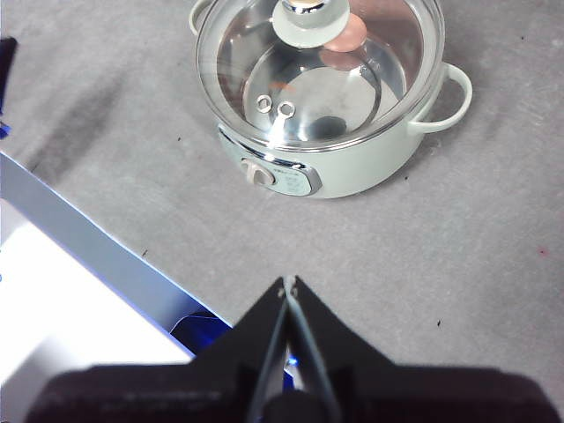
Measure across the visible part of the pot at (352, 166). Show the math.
Real size: about 24.5 cm
Opposite edges: (207, 99), (471, 99)
Apparent size = 471 - 207 = 264 px
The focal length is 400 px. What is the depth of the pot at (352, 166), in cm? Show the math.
Depth = focal length * real size / apparent size = 400 * 24.5 / 264 = 37.1 cm
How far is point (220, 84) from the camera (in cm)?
40.9
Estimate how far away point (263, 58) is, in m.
0.487
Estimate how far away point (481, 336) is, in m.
0.401
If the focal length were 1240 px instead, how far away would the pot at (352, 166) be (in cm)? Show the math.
Depth = focal length * real size / apparent size = 1240 * 24.5 / 264 = 115.1 cm
